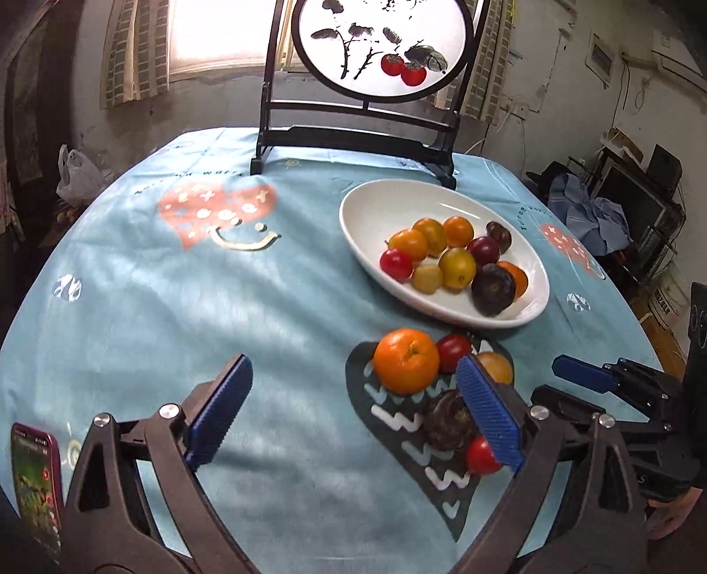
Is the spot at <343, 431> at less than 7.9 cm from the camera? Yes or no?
no
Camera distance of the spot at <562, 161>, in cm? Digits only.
107.1
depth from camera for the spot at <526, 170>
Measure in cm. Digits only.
113.5
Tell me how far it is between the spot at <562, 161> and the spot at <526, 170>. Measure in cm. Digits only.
27.3
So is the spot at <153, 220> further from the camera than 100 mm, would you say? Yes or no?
yes
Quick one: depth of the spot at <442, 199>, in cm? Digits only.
37.2
